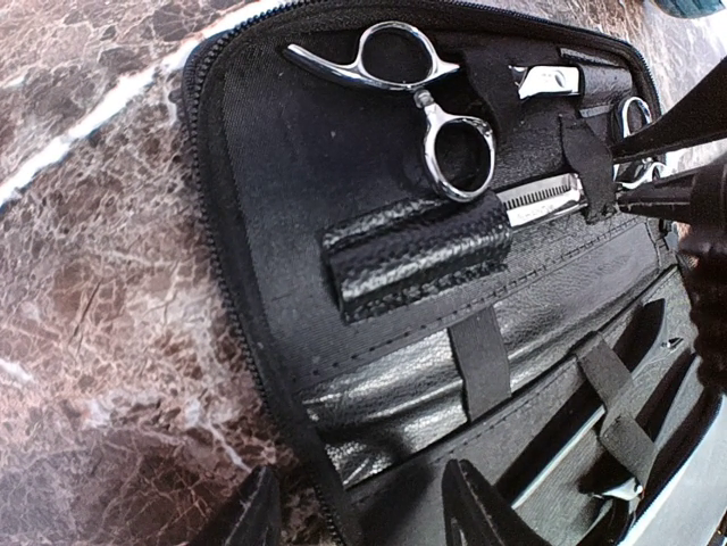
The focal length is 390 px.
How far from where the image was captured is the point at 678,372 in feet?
0.470

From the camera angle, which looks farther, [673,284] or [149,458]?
[673,284]

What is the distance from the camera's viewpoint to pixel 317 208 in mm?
93

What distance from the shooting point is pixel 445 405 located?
106mm

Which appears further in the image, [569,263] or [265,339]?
[569,263]

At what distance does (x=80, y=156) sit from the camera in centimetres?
7.6

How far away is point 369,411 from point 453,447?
0.030 m

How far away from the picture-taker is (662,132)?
0.093m

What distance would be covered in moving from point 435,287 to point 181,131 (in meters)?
0.078

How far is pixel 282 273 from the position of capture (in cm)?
9.0

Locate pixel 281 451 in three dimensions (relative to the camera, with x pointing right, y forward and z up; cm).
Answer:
(-1.9, 9.6, -4.7)

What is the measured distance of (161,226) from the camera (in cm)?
8.5

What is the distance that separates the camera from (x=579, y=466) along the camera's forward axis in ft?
0.382

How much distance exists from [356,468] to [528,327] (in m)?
0.070

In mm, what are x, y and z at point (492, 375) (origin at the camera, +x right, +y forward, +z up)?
(42, 111, -31)

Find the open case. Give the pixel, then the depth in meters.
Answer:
(217, 228), 0.077 meters

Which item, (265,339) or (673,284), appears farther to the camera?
(673,284)

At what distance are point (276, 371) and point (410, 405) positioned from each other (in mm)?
39
